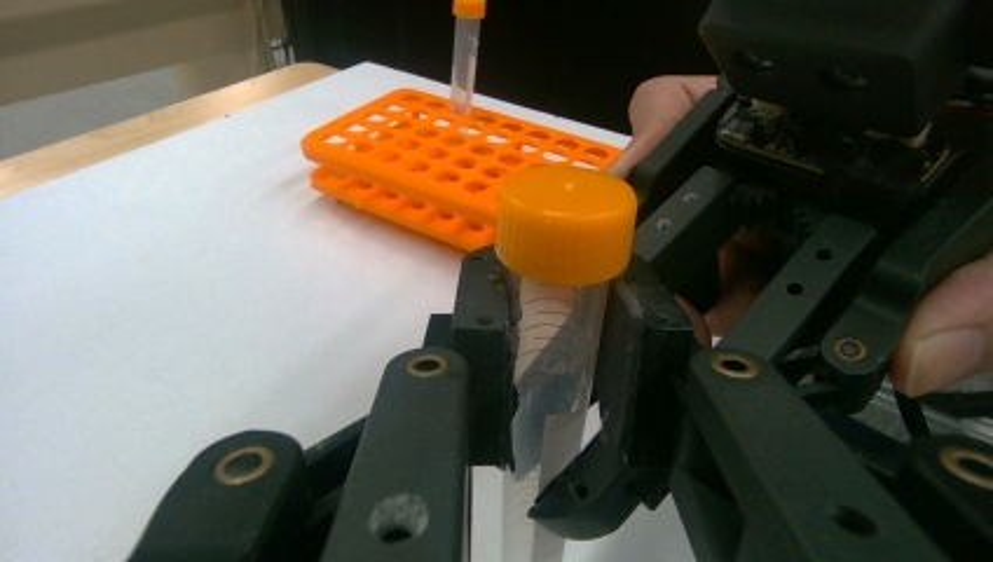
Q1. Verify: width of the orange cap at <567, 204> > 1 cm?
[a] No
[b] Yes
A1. [b] Yes

